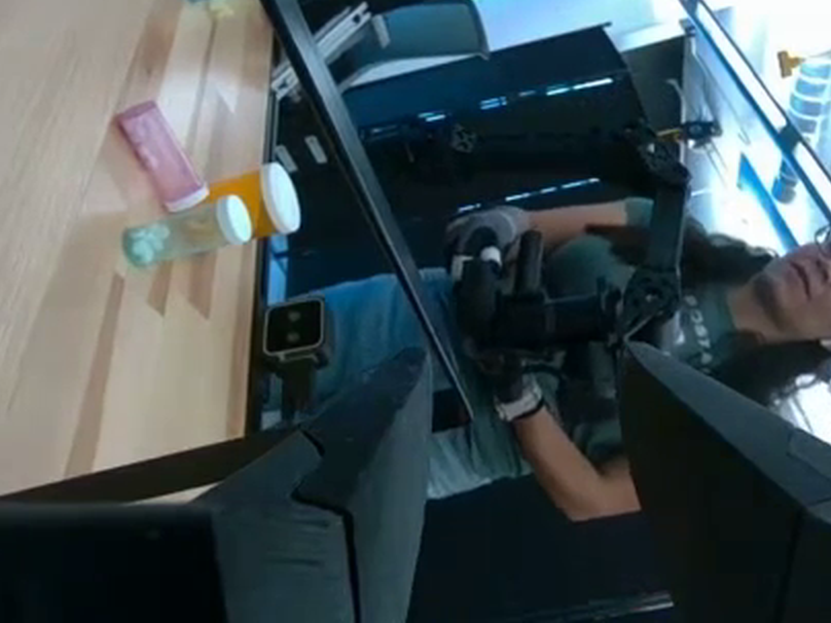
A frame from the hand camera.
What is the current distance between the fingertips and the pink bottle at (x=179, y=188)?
About 35.6 centimetres
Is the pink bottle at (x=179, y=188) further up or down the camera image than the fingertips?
Up
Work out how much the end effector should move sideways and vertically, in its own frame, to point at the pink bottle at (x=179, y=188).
18.5 centimetres left / 4.3 centimetres down
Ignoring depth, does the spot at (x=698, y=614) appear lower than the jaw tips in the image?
Yes
